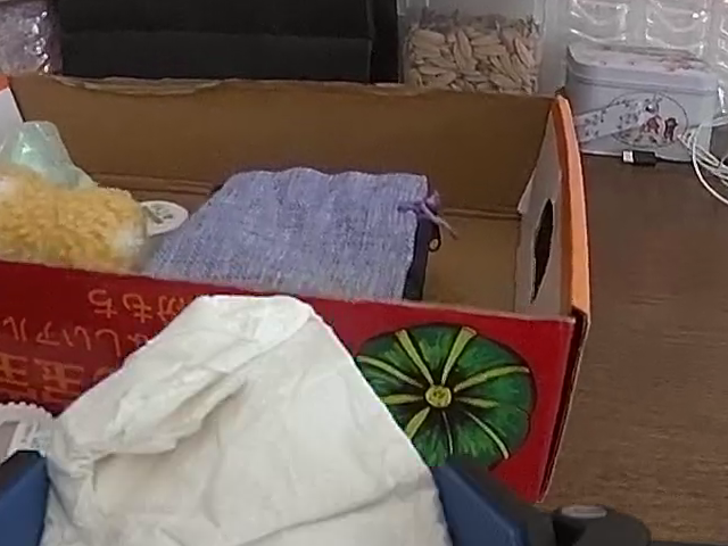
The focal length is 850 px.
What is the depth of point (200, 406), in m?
0.129
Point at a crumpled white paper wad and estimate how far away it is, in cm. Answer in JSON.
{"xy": [245, 506], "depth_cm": 11.4}
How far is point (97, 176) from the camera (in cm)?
50.6
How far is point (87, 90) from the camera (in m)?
0.483
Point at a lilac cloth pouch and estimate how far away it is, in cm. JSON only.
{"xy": [302, 222], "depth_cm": 33.7}
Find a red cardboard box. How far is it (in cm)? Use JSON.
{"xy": [107, 317], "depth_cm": 26.0}
